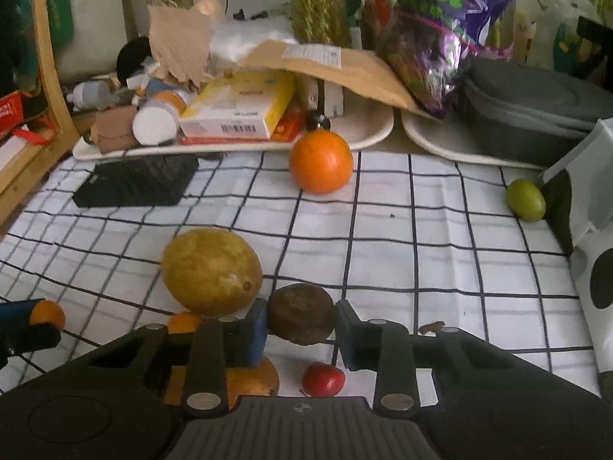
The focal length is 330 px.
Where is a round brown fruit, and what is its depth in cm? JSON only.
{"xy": [301, 314], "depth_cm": 12.4}
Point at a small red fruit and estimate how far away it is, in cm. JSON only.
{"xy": [323, 379], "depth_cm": 15.4}
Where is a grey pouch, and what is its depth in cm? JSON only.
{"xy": [534, 115], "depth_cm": 20.9}
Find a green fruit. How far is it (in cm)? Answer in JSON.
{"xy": [526, 194], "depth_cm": 21.7}
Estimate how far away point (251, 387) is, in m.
0.14
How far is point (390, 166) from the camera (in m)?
0.28
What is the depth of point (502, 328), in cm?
17.0
